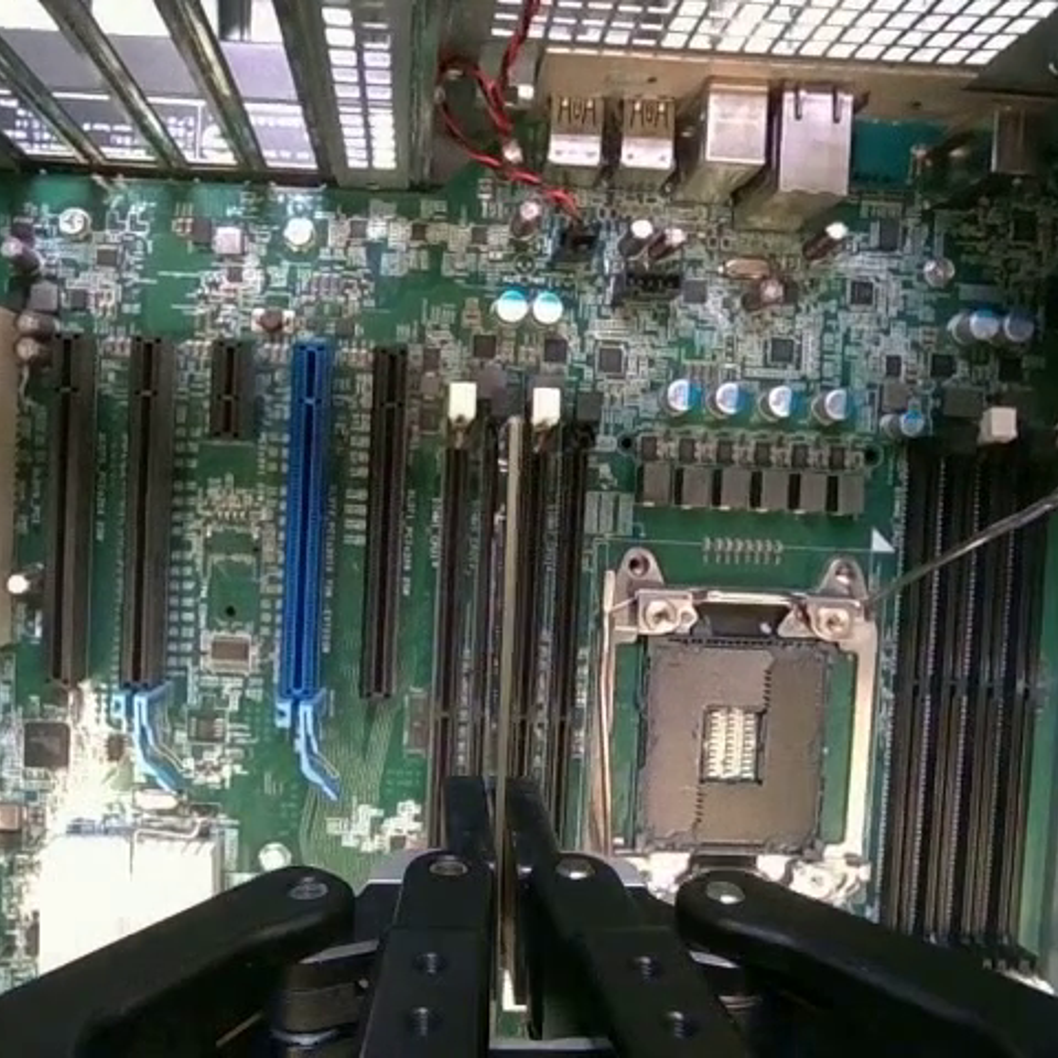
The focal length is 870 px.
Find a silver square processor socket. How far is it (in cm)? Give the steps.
Pixel: (732, 739)
Endpoints: (640, 719), (871, 728)
Apparent size = √((871 - 640)² + (728 - 719)²) = 231 px
True size ≈ 6.4 cm
Distance from the camera = focal length · true size / apparent size = 870 · 6.4 / 231 = 24.1 cm
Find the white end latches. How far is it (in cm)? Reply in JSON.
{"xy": [545, 404], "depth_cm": 21.0}
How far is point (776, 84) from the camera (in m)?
0.199
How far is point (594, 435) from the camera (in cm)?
21.4
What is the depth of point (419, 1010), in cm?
7.6
